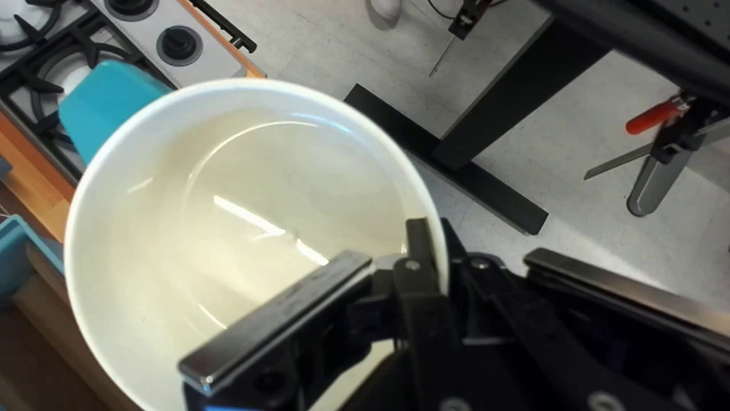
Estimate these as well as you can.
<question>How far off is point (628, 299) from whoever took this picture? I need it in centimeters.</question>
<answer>10 cm.</answer>
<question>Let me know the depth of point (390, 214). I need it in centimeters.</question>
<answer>17 cm.</answer>
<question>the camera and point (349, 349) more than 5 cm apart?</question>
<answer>Yes.</answer>
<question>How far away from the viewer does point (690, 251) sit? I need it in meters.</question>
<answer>1.09 m.</answer>
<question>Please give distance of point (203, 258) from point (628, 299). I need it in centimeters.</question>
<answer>16 cm.</answer>
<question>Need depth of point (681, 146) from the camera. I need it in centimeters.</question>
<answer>46 cm.</answer>
